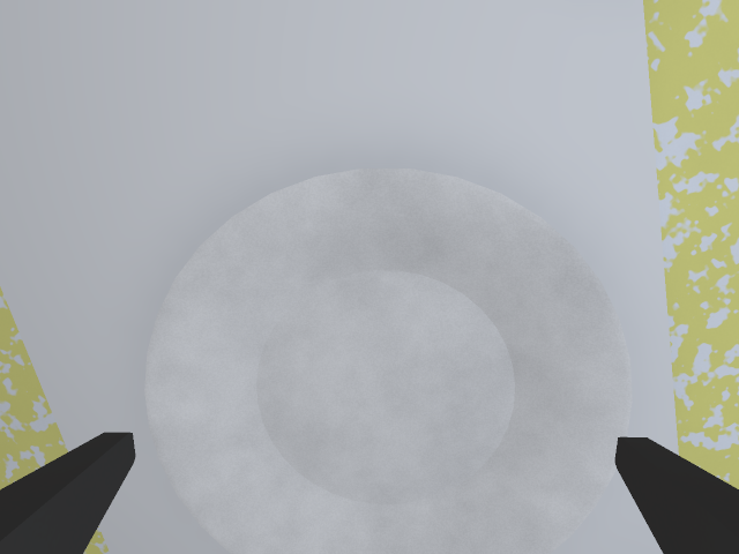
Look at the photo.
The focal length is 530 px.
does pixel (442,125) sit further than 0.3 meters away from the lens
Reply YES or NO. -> NO.
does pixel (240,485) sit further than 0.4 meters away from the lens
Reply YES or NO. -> NO.
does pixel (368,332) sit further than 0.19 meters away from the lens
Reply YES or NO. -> YES.
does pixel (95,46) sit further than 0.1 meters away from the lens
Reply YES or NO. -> YES.
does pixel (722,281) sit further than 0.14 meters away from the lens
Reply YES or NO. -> YES.
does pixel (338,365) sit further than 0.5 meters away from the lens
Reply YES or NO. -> NO.
